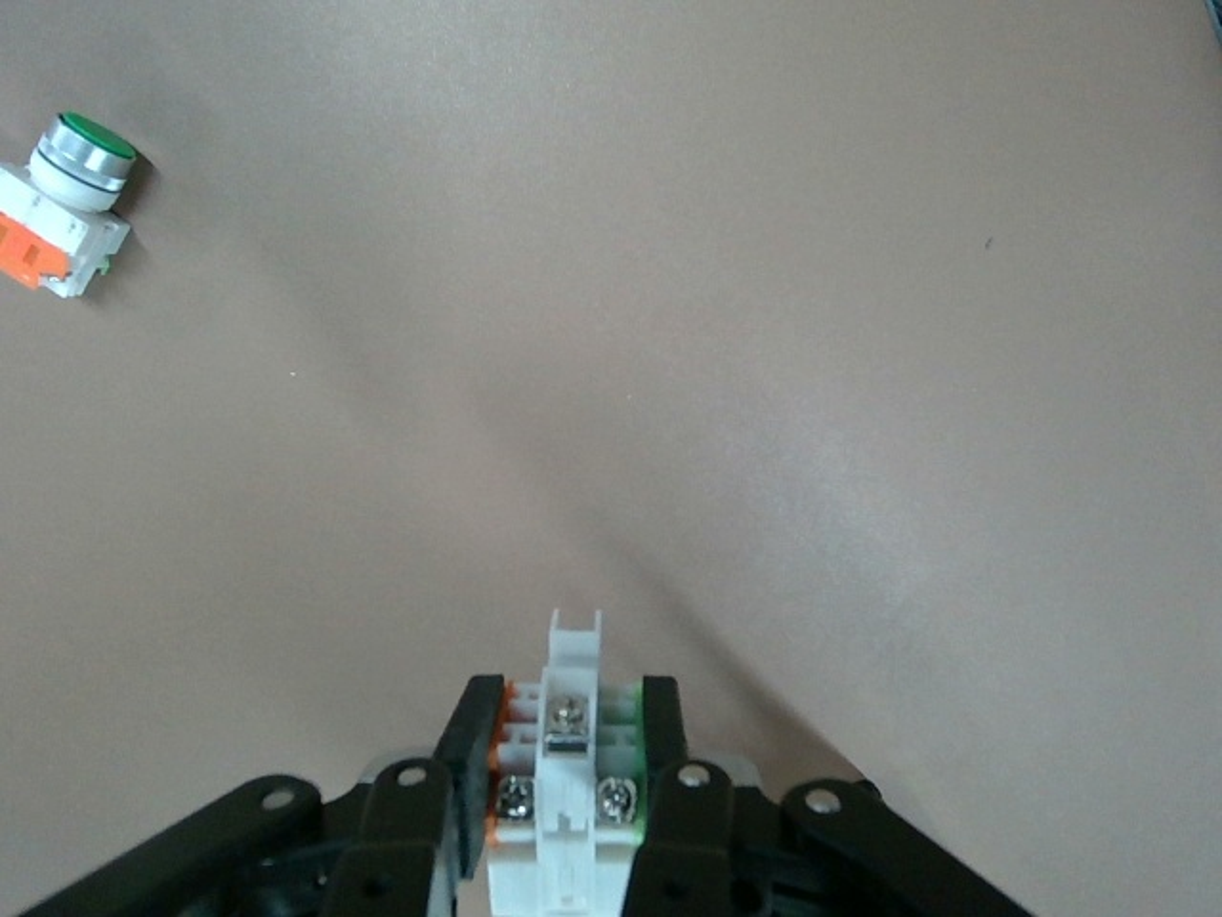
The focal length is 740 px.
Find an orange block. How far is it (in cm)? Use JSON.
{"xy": [27, 256], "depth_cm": 27.5}
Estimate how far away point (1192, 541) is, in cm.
38.6
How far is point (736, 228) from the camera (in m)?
0.32
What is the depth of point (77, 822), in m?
0.39
